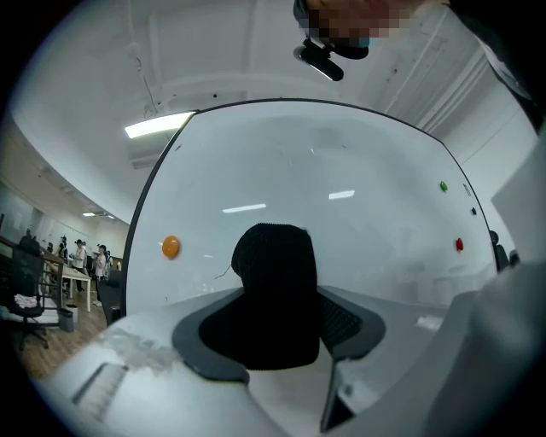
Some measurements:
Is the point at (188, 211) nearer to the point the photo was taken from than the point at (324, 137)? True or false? true
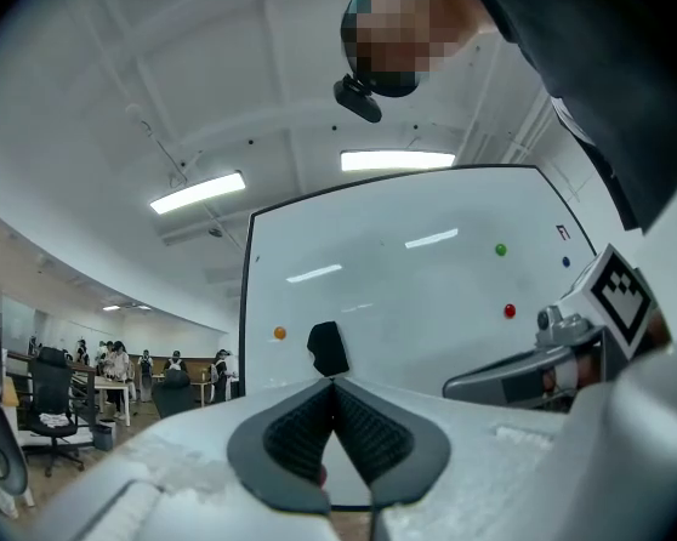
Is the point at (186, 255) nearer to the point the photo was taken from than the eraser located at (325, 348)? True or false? false
